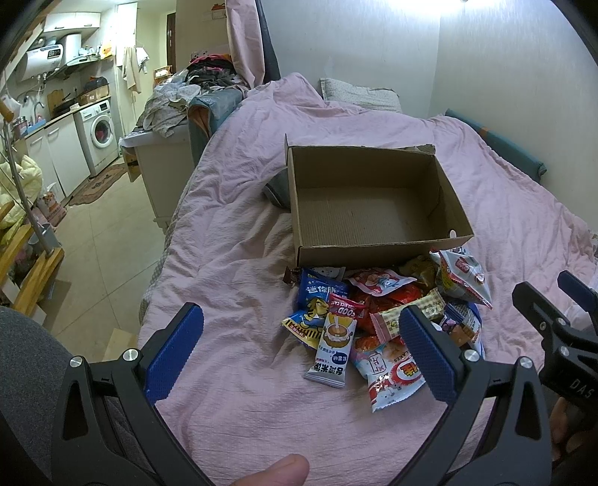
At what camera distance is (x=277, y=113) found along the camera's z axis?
80.9 centimetres

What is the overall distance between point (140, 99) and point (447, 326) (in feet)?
11.380

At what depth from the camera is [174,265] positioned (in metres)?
0.339

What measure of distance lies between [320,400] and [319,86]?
182.1 centimetres

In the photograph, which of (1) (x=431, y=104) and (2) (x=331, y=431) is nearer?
(2) (x=331, y=431)

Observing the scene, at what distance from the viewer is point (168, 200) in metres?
0.898

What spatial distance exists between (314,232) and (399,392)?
281mm

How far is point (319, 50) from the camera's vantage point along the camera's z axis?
1257 millimetres

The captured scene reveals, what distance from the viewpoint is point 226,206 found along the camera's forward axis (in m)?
0.448

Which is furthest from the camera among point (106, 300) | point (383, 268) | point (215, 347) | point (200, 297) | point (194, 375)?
point (106, 300)

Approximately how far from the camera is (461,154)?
2.657ft

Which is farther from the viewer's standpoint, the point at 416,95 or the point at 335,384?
the point at 416,95

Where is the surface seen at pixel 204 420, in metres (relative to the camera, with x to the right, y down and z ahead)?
(-0.094, 0.176, 0.159)

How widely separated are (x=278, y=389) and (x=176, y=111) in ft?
2.964

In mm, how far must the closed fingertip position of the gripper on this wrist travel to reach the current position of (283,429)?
152

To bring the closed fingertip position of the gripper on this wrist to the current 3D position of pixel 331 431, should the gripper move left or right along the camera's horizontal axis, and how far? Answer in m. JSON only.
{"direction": "right", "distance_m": 0.030}

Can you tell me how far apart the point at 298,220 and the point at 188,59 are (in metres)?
1.580

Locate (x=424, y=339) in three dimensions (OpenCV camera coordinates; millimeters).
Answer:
(50, 40, 77)

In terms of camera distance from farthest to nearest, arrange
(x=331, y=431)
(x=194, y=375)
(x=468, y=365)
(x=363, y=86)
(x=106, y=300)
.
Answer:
(x=363, y=86), (x=106, y=300), (x=194, y=375), (x=331, y=431), (x=468, y=365)

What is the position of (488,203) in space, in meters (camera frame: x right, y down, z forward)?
(0.584, -0.115, 0.534)

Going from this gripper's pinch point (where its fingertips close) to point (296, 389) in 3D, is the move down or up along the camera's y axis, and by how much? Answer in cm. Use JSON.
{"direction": "down", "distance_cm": 12.1}

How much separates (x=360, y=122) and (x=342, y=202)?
77.2 centimetres

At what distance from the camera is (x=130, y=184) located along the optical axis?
4.910ft

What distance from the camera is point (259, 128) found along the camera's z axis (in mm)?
637

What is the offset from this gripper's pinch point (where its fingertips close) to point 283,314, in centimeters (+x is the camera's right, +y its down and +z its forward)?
(-2.1, 5.9, 14.9)

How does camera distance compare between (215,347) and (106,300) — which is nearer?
(215,347)

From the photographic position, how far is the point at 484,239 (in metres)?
0.410
